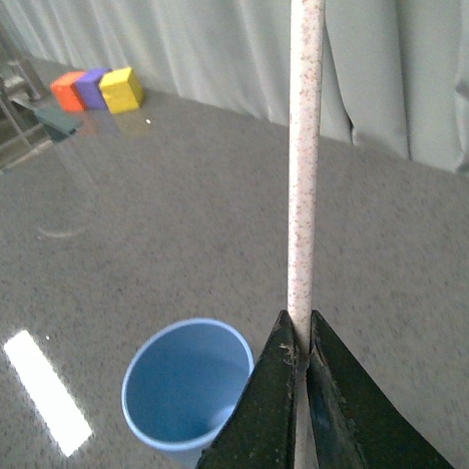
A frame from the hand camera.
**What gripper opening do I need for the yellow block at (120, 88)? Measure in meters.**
Just about 0.077 meters.

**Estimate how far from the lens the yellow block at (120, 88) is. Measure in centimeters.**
The yellow block at (120, 88) sits about 78.6 centimeters away.

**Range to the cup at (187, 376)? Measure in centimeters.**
Somewhere near 26.5 centimeters.

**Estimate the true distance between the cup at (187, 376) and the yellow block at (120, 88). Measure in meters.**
Around 0.684 meters, point to point.

